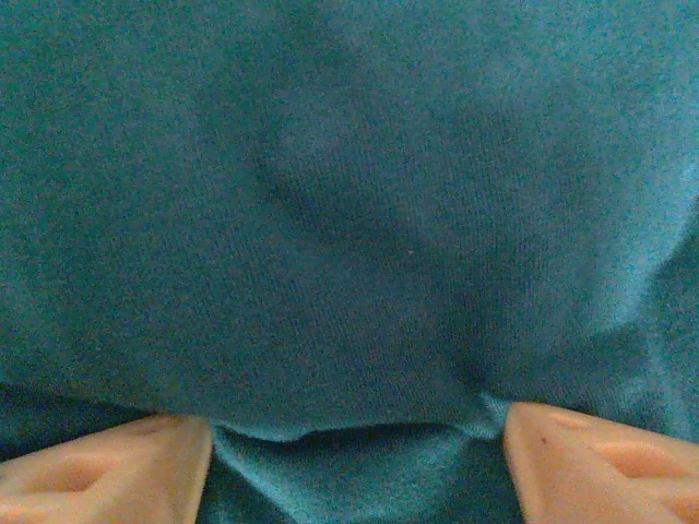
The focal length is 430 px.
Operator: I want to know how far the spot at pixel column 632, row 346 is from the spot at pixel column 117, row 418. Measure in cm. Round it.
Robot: 10 cm
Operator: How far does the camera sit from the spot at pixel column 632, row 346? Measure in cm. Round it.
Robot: 8 cm
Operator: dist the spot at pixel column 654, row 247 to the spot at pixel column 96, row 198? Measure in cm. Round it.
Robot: 10 cm
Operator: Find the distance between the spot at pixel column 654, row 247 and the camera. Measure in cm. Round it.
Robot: 8 cm
